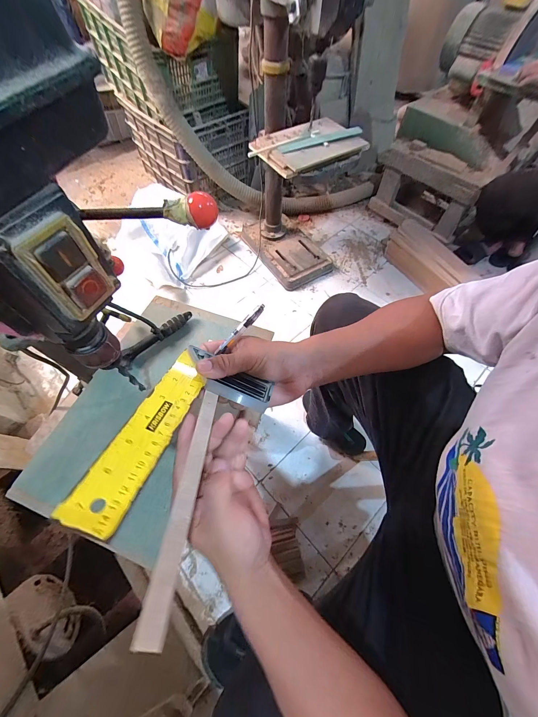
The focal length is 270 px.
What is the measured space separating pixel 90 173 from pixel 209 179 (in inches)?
38.02

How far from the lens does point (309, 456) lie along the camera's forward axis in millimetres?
878

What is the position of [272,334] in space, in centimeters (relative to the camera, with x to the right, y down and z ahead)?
(0.6, -4.3, 48.7)

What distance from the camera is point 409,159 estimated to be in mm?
1131

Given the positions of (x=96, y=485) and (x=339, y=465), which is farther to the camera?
(x=339, y=465)

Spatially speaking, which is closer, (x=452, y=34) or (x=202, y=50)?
(x=452, y=34)

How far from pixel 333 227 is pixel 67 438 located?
143.0cm

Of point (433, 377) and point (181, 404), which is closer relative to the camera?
point (181, 404)

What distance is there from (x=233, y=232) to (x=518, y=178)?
1135 mm

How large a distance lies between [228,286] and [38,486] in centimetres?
101.0

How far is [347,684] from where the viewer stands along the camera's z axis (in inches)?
9.03

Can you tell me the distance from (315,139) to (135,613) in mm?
1298

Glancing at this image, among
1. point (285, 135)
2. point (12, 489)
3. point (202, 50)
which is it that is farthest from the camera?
point (202, 50)

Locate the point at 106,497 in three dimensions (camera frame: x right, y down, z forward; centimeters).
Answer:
(-10.9, 9.3, 18.4)

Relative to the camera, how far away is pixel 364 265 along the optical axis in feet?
4.17

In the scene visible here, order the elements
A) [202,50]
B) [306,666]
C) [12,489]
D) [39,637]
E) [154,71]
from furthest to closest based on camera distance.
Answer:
[202,50] → [154,71] → [39,637] → [12,489] → [306,666]

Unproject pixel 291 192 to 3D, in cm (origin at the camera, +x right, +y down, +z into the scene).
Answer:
(12.1, -90.0, 148.3)

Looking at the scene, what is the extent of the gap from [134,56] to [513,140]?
1.47 metres

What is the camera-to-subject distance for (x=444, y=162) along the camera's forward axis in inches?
42.43

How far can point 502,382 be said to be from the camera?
0.938 feet

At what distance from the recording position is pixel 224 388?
0.927ft

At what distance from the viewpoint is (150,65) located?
0.98m

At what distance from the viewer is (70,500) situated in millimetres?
175
